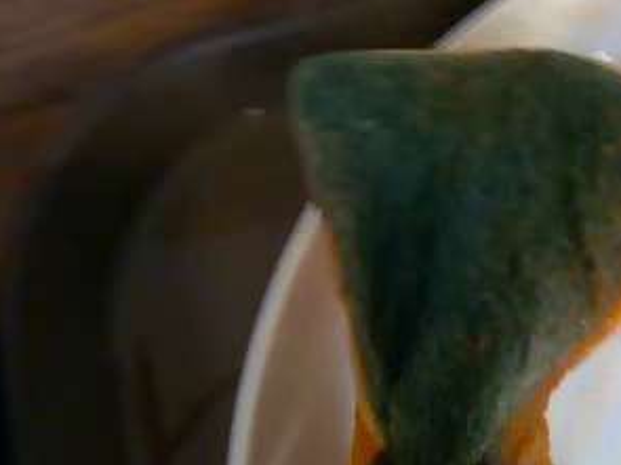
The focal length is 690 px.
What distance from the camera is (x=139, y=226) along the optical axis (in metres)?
0.15

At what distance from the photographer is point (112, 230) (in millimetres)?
148

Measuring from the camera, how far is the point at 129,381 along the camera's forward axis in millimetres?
143

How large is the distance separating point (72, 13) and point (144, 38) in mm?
19

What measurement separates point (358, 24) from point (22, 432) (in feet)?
0.34

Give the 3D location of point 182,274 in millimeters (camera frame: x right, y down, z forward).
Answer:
(-25, 8, 142)

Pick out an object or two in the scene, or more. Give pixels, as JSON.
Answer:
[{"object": "green-and-orange sponge", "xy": [476, 243]}]

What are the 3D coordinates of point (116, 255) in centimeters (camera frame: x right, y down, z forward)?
(-3.8, 0.5, 14.7)

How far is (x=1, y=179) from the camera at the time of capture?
0.518 feet

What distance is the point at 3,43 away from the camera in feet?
0.54

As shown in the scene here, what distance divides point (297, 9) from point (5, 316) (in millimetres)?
87

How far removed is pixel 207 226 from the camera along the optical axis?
0.14 metres

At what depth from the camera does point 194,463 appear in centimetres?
13.7

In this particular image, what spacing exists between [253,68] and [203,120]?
15mm

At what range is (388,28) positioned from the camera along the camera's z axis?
135 mm
